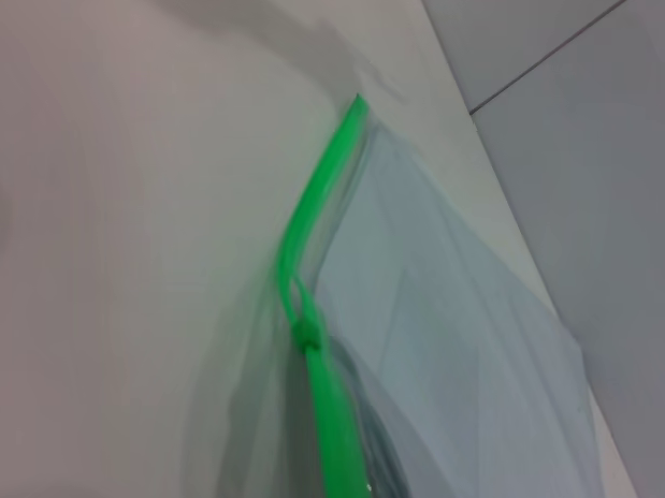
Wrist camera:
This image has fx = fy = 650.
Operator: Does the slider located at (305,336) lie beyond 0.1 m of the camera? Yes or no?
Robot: yes
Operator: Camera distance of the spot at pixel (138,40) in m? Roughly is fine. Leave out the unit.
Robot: 0.24
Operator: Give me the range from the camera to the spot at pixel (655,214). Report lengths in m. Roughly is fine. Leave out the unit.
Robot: 0.43
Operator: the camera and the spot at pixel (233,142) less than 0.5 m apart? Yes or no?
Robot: yes
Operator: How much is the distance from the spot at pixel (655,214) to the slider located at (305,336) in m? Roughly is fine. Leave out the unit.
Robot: 0.31
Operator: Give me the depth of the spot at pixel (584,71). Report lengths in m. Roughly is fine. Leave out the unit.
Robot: 0.48
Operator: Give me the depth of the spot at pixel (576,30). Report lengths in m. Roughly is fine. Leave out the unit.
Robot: 0.49
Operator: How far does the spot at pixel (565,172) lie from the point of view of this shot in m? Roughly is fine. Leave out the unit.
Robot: 0.48
